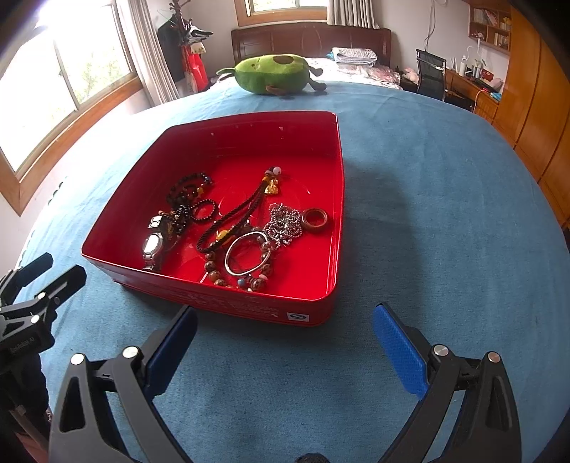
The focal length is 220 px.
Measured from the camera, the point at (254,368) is 0.155 m away.
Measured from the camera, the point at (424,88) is 1.435 m away.
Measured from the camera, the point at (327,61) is 1.606 m away.
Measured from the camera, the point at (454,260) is 0.182 m away.
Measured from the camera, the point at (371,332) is 0.161 m away.
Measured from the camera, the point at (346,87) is 0.452 m away.
